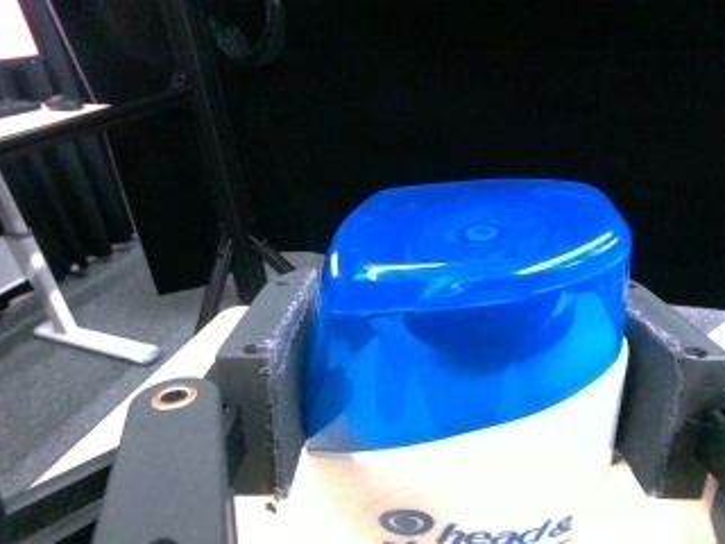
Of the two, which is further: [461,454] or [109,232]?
[109,232]

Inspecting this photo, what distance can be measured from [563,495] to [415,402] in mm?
30

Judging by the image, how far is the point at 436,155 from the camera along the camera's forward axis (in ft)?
4.116

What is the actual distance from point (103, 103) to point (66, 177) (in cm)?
86.8

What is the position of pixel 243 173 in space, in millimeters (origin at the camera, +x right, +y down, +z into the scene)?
(-349, -294, 1501)

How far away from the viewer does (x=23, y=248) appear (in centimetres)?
154.4

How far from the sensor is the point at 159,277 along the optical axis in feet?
5.368

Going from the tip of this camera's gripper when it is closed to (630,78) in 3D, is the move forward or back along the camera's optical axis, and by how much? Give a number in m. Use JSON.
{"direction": "forward", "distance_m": 0.875}

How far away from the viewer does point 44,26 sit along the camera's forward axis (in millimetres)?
1822

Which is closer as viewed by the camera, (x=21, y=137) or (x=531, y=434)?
(x=531, y=434)

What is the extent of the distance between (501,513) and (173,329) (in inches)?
70.72

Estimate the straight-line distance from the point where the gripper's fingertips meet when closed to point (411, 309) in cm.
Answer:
4.7

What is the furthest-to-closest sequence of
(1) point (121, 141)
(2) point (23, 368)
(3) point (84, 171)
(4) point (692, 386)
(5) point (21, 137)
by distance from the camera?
(3) point (84, 171)
(2) point (23, 368)
(1) point (121, 141)
(5) point (21, 137)
(4) point (692, 386)

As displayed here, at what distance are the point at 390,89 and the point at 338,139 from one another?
8.18 inches

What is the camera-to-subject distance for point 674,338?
0.071 meters

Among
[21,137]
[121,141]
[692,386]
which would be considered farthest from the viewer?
[121,141]

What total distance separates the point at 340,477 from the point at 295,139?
1.389 metres

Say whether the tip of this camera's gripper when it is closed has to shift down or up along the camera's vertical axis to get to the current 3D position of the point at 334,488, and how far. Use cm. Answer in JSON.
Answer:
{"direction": "down", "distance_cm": 2.8}

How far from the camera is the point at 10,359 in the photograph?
1688mm

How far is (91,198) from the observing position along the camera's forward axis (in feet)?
6.989

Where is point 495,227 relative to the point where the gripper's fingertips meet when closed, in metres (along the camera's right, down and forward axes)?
(0.002, -0.015, -0.034)

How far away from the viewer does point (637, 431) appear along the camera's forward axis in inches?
3.07

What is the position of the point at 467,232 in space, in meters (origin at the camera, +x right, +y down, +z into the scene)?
(0.017, -0.006, 0.078)

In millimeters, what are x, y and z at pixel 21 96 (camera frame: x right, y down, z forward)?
(-1201, -623, 1845)

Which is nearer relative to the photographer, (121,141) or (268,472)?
(268,472)

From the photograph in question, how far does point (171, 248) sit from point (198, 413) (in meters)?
1.629

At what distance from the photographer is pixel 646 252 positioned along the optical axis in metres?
1.156
